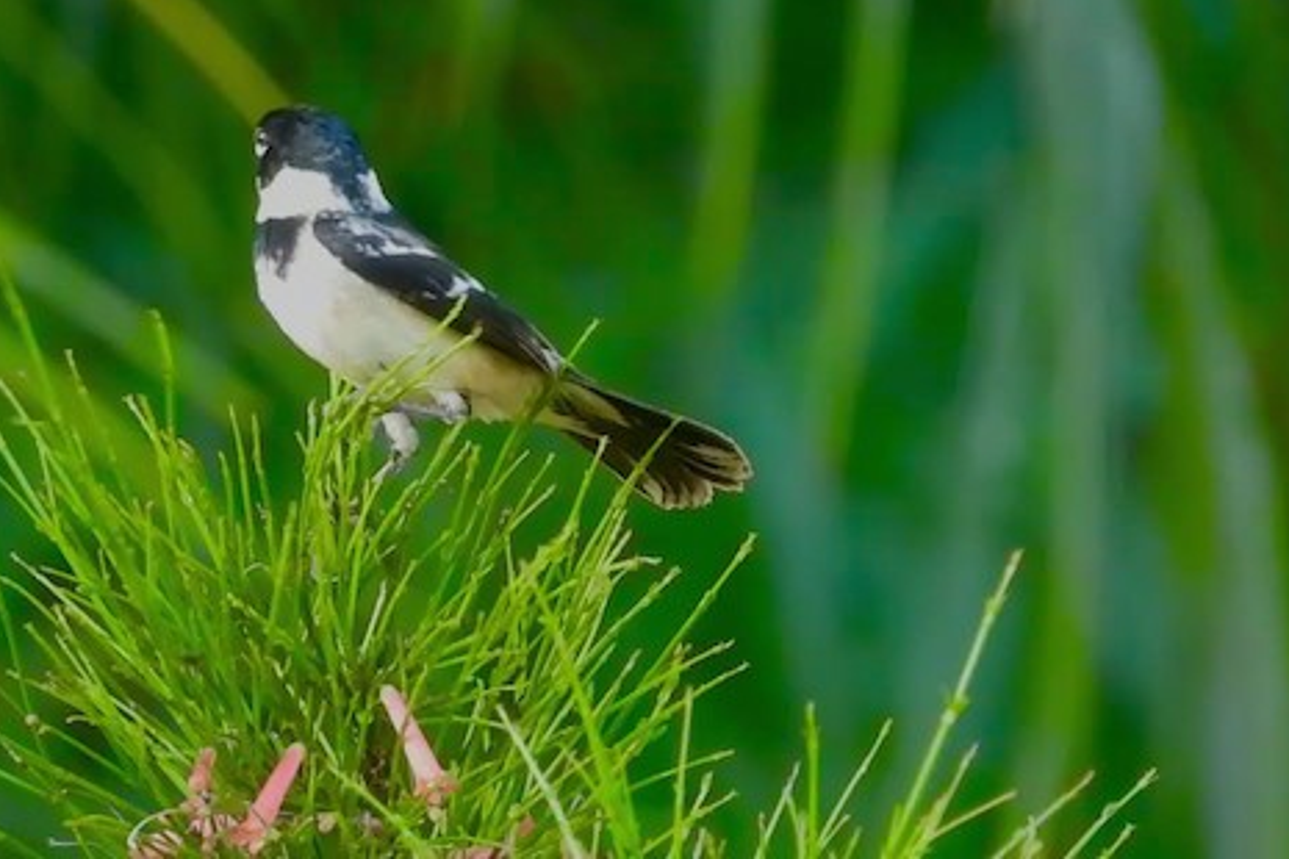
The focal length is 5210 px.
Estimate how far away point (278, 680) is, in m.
0.804
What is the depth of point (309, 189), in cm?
95.1
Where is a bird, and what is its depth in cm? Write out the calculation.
Position in the image: (444, 317)
Endpoints: (256, 189), (699, 505)
Span in the image = √((699 − 256)² + (505 − 189)²) = 544 px
Actual span ≈ 9.7 cm
Distance = focal length × actual span / span in the image = 5210 × 9.7 / 544 = 92.9 cm
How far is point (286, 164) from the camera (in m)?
0.942
